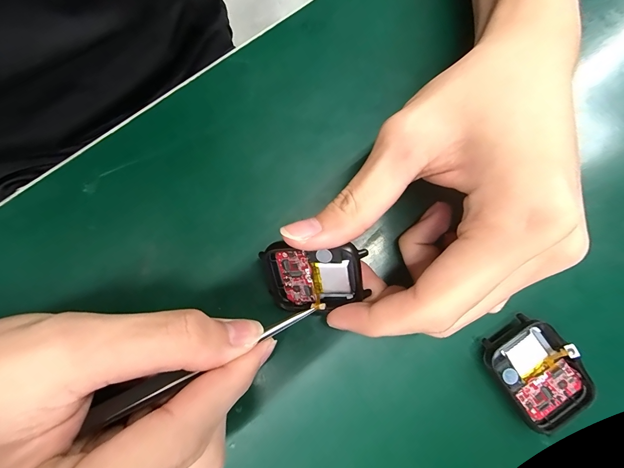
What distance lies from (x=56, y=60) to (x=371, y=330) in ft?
1.16

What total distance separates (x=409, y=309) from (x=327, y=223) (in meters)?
0.04

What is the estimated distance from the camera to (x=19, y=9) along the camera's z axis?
232mm

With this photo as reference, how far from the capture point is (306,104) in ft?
0.58

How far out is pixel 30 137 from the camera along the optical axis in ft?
0.99

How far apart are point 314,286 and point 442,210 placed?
7.1 centimetres

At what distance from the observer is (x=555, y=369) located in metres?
0.14

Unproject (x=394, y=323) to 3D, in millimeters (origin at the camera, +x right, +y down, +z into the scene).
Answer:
(31, 34, 117)

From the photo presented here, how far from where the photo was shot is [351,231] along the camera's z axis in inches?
4.80

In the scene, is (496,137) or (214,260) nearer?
(496,137)

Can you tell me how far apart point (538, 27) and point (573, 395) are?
0.16 metres

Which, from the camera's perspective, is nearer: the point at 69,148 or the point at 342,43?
the point at 342,43

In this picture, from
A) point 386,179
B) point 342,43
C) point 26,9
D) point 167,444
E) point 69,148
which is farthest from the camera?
point 69,148

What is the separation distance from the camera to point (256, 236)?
0.16 m

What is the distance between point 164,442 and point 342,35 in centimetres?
21.6

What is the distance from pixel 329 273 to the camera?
0.14 metres

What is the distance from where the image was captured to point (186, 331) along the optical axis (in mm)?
110

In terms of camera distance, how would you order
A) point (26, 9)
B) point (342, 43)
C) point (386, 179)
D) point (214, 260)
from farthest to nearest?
1. point (26, 9)
2. point (342, 43)
3. point (214, 260)
4. point (386, 179)

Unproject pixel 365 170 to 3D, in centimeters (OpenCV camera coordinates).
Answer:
(2.2, -2.6, 12.5)

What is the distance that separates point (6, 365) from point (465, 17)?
0.865 ft

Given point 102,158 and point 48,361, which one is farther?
point 102,158

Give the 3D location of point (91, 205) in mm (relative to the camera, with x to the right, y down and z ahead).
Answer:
(-117, -15, 164)

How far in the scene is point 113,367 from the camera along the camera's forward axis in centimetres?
10.0
